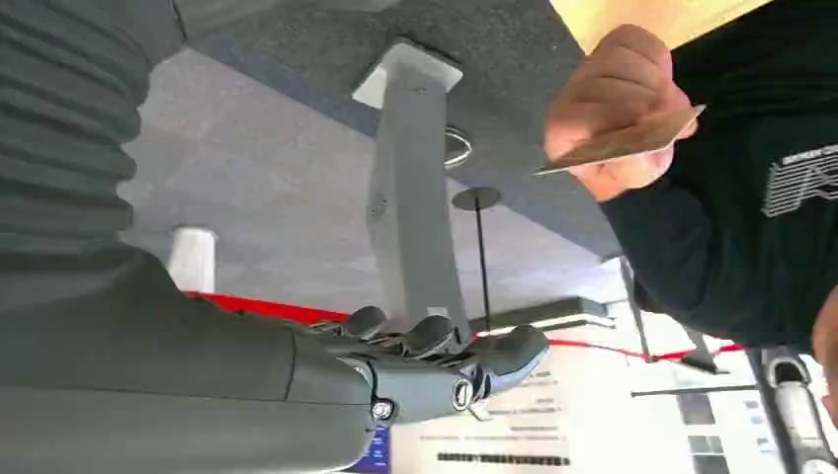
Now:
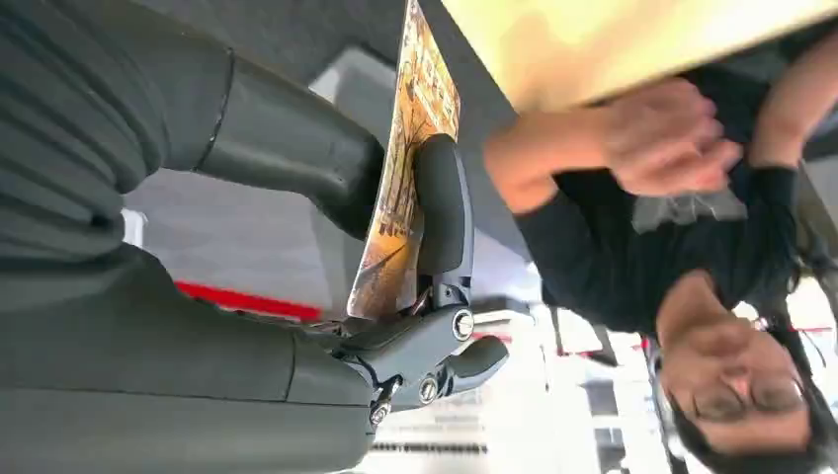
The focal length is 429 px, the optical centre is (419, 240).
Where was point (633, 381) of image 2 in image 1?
[733, 388]
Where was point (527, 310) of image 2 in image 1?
[604, 311]
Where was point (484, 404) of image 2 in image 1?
[562, 413]
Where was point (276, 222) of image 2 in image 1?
[336, 232]
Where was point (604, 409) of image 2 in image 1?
[698, 416]
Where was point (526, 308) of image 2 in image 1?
[603, 309]
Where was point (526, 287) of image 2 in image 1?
[600, 287]
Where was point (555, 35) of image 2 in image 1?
out of view
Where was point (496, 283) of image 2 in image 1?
[565, 284]
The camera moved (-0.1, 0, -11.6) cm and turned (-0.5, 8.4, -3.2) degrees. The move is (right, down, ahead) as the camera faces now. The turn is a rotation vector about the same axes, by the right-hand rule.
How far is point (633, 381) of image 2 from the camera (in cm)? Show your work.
Same point in image 1: (733, 388)
Lens distortion: small
Without the rotation = (733, 388) rotated by (0.5, -8.4, 3.2) degrees = (637, 385)
Shift in x = 637 - 633 = 4 px, too small to triangulate
Depth by eye: about 458.6 cm
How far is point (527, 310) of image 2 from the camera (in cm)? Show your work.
Same point in image 1: (604, 311)
Lens distortion: small
Without the rotation = (604, 311) rotated by (0.5, -8.4, 3.2) degrees = (529, 312)
Shift in x = 529 - 527 = 2 px, too small to triangulate
Depth by eye: about 502.8 cm
